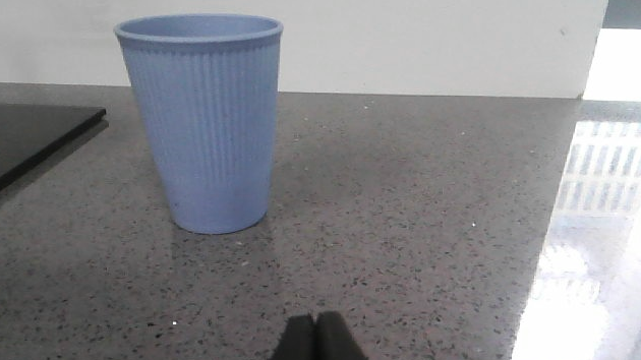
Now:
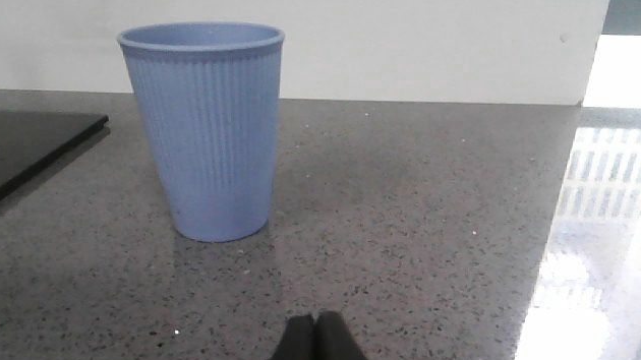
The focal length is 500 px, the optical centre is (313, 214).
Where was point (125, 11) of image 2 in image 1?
[123, 4]
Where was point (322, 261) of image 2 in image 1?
[320, 253]
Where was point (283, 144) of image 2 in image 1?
[282, 138]
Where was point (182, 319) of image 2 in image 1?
[180, 311]
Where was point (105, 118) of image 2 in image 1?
[103, 111]
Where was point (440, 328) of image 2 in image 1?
[438, 319]
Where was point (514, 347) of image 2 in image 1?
[513, 337]
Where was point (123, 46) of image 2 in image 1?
[120, 37]
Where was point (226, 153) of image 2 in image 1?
[224, 144]
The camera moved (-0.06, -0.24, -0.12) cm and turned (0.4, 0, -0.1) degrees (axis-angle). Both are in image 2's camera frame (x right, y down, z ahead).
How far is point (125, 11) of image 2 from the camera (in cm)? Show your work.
Same point in image 1: (123, 4)
Lens distortion: small
Without the rotation = (123, 4) rotated by (-0.4, 0, 0.1) degrees = (124, 8)
Shift in y = 8 - 11 = -3 px, too small to triangulate
Depth: about 51.2 cm
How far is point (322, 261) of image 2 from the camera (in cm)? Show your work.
Same point in image 1: (320, 253)
Lens distortion: small
Without the rotation = (320, 253) rotated by (-0.4, 0, 0.1) degrees = (320, 257)
Shift in y = 257 - 261 = -4 px, too small to triangulate
Depth: about 26.7 cm
